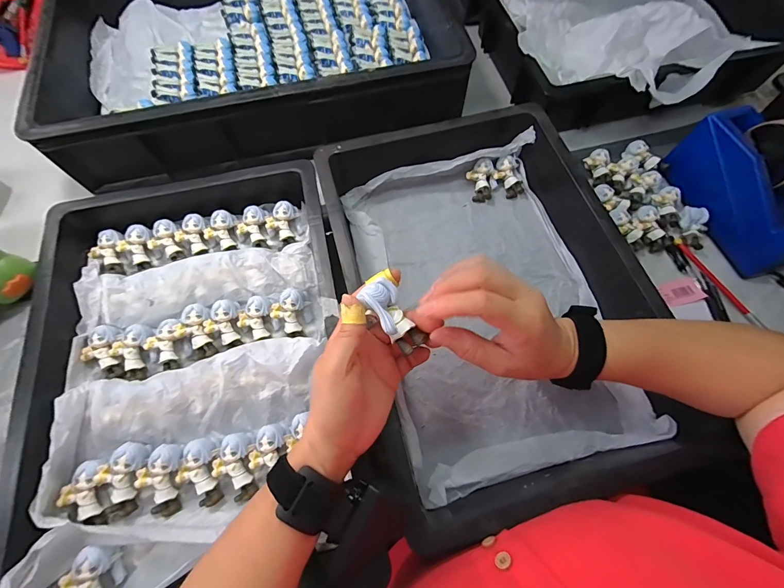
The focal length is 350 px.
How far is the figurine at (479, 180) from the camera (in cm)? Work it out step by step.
Edges: (479, 158), (479, 202)
Actual size ~ 6.5 cm
Size in pixels = 202 - 158 = 44 px
Distance = focal length * actual size / size in pixels = 350 * 6.5 / 44 = 51.7 cm
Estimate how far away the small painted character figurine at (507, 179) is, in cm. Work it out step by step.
Edges: (503, 156), (512, 198)
Actual size ~ 6.4 cm
Size in pixels = sqrt((512 - 503)**2 + (198 - 156)**2) = 43 px
Distance = focal length * actual size / size in pixels = 350 * 6.4 / 43 = 52.1 cm
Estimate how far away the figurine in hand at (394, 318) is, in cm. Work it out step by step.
Edges: (369, 279), (414, 349)
Actual size ~ 6.4 cm
Size in pixels = sqrt((414 - 369)**2 + (349 - 279)**2) = 83 px
Distance = focal length * actual size / size in pixels = 350 * 6.4 / 83 = 27.0 cm
